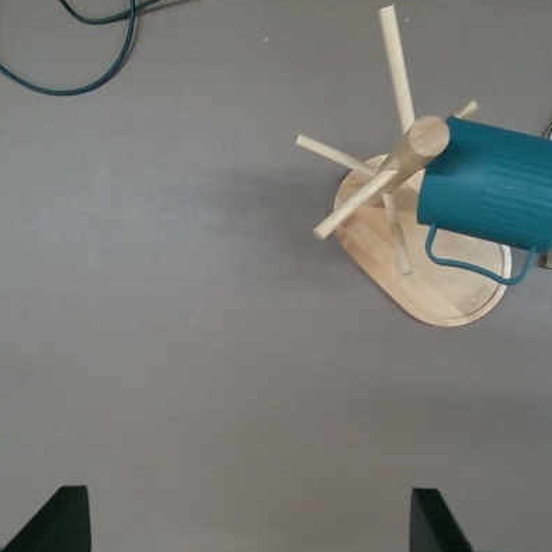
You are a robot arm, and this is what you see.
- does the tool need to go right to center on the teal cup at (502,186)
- yes
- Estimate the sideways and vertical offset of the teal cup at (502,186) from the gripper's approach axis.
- 6.1 inches right; 5.1 inches up
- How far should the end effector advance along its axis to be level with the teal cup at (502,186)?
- approx. 8.2 inches
